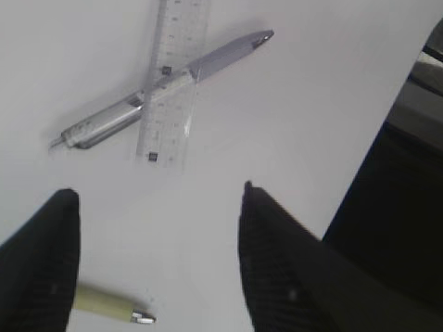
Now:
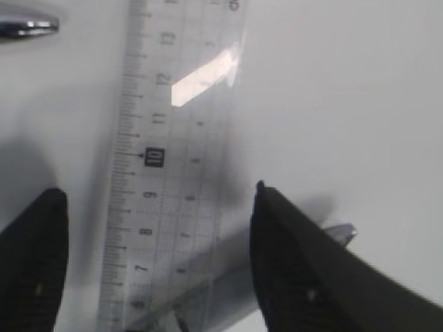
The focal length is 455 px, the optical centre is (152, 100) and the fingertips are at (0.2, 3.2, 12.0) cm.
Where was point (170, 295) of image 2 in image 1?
[185, 49]
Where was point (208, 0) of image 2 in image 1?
out of view
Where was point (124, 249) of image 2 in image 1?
[165, 26]
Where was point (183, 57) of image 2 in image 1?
out of view
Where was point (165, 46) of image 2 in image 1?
out of view
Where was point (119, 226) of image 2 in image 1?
[163, 15]
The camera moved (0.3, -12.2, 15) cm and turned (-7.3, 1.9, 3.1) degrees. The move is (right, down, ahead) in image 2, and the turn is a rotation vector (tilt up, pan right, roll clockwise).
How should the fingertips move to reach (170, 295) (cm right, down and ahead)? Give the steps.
In image 1: (185, 49)
Lens distortion: small
Without the rotation = (185, 49) rotated by (7.3, -1.9, -3.1) degrees = (166, -12)
Parallax in y = -12 − 295 = -307 px
Pixels from centre = -12 − 100 = -112 px
Depth = (focal length × move down − pixels from centre × move ahead) ÷ parallax = (455 × (-12.2) − (-112) × 15) ÷ (-307) = (-5551 − (-1680)) ÷ (-307) = -3871 ÷ (-307) = 12.6 cm
Right of the camera = (x − centre x) × depth ÷ focal length = (170 − 152) × 12.6 ÷ 455 = 0.5 cm
Down from the camera = (y − centre y) × depth ÷ focal length = (295 − 100) × 12.6 ÷ 455 = 5.4 cm
From the fingertips = (right, down, depth) − fingertips = (0.5, 5.4, 12.6) − (0.2, 3.2, 12.0) = (0.3, 2.2, 0.6) cm
Would closing now pinch that exact spot? no
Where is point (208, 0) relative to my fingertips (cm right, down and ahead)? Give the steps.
In image 1: out of view, so can't triangulate
Depth by eye ≈ 11.1 cm
Right of the camera = (x − centre x) × depth ÷ focal length = (208 − 152) × 11.1 ÷ 455 = 1.4 cm
Down from the camera = (y − centre y) × depth ÷ focal length = (0 − 100) × 11.1 ÷ 455 = -2.4 cm
From the fingertips = (right, down, depth) − fingertips = (1.4, -2.4, 11.1) − (0.2, 3.2, 12.0) = (1.2, -5.6, -0.9) cm
Would closing now pinch that exact spot? no
